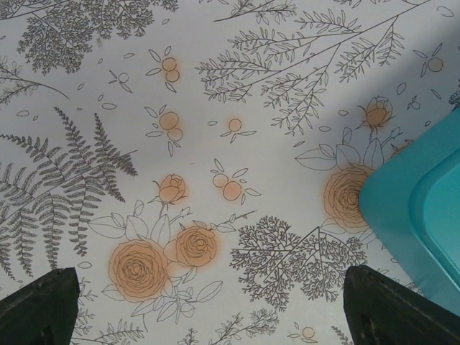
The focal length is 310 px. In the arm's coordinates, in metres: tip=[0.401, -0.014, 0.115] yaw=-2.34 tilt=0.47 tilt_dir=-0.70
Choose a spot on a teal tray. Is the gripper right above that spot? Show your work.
Teal tray: pixel (433, 197)
Where the gripper would land: (215, 230)
Offset right in the picture ~ 0.100 m
Offset up in the picture ~ 0.023 m
Picture right, in the arm's axes = (cos(yaw), sin(yaw)) = (cos(-2.34), sin(-2.34)) = (-0.696, -0.718)
Picture up, in the arm's axes = (-sin(yaw), cos(yaw)) = (0.718, -0.696)
Move = offset right * picture right + offset up * picture up = 0.100 * (-0.696, -0.718) + 0.023 * (0.718, -0.696) = (-0.053, -0.088) m
Goal = tip + move = (0.401, -0.014) + (-0.053, -0.088) = (0.348, -0.102) m
Distance to move = sqrt((-0.053)**2 + (-0.088)**2) = 0.103 m
Lined up (within 0.02 m)? 0.103 >= 0.02, so no
